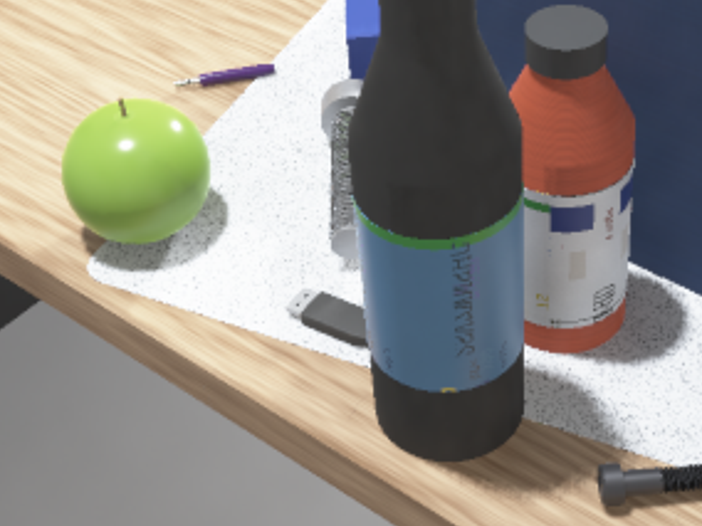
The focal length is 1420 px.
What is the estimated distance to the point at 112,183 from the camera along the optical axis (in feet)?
2.030

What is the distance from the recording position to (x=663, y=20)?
0.533 metres

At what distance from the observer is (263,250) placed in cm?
65.1

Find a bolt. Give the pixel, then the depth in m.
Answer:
(653,480), 0.523 m

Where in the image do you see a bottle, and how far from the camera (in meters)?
(438, 186), 0.459 meters

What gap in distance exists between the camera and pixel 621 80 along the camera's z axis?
565 mm

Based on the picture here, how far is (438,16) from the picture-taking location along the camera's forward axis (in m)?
0.432

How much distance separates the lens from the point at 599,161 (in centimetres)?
52.2

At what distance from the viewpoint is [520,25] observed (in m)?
0.586

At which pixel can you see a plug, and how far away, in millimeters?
(329, 317), 605 millimeters

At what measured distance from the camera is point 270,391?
58.7 cm
